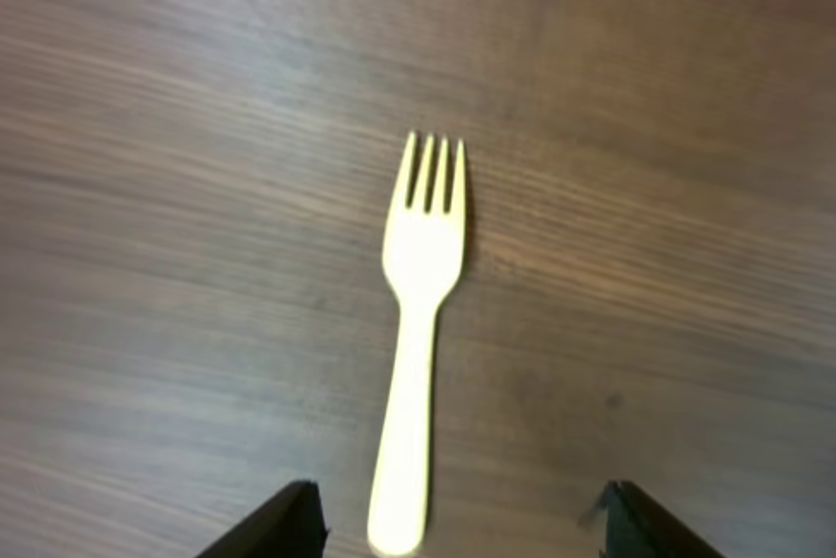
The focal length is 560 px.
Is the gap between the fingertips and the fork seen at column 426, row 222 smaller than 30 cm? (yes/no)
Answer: Yes.
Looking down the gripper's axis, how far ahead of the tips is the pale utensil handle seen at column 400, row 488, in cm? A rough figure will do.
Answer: 9 cm.
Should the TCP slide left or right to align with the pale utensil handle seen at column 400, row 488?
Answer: Left.
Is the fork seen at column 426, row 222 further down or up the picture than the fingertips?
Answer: Up.
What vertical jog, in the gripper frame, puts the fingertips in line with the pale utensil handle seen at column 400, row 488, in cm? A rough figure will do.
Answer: 8 cm down.
